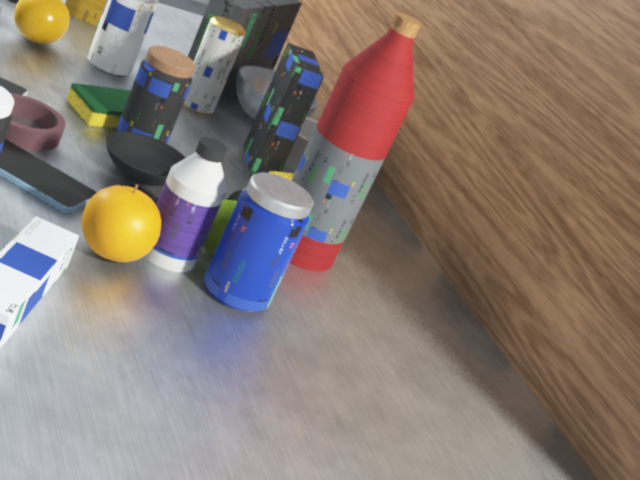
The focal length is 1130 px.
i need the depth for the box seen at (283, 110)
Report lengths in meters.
1.47 meters.

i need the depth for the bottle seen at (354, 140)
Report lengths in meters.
1.26 meters.

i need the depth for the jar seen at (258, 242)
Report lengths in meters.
1.15 meters.

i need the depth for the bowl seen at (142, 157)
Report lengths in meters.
1.40 meters.

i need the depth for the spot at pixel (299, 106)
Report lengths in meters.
1.47 meters.

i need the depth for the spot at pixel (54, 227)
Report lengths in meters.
1.10 meters.

